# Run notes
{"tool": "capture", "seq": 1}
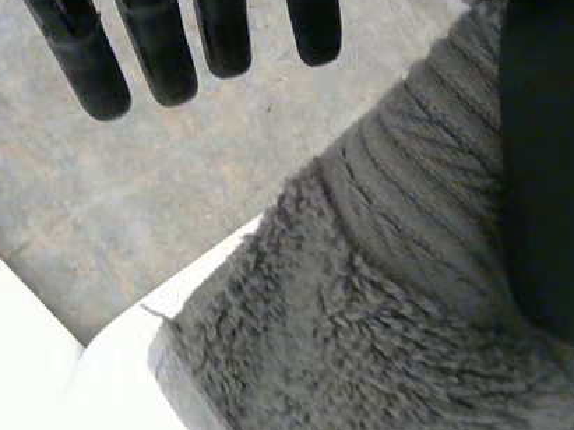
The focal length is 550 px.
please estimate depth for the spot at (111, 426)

442 mm

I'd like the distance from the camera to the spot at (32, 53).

613 mm

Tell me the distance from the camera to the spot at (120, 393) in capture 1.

487 mm

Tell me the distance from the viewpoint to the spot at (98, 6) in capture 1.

612 mm

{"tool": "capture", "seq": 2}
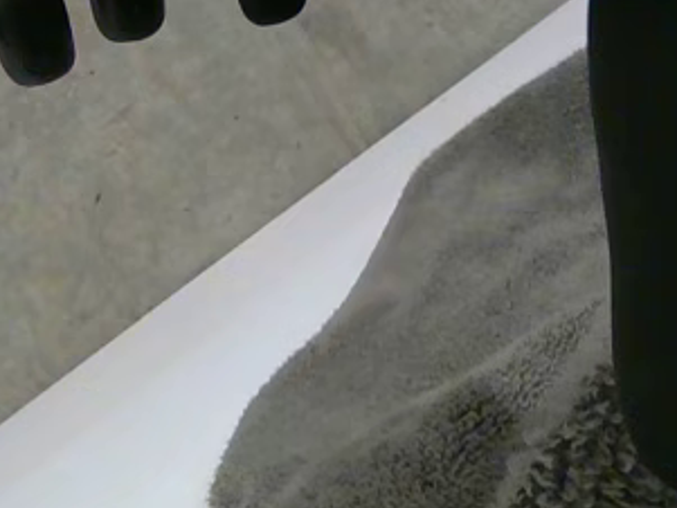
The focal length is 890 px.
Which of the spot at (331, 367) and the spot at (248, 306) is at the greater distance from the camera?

the spot at (248, 306)

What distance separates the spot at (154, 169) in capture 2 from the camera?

709 mm

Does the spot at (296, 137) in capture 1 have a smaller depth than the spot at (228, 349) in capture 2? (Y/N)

N

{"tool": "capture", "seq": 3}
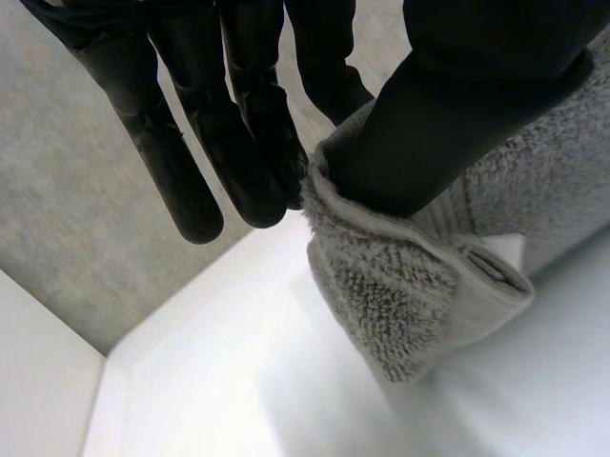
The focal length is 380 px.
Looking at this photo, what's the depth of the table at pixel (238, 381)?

368 mm

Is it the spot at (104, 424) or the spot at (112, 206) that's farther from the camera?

the spot at (112, 206)

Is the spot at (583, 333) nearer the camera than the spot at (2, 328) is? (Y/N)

Y

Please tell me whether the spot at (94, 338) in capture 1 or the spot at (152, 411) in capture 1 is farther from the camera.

the spot at (94, 338) in capture 1

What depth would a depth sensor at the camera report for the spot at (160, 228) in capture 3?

678 mm

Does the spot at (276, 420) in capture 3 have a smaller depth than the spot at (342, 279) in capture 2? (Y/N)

Y

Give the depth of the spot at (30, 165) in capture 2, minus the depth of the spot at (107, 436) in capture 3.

237 mm

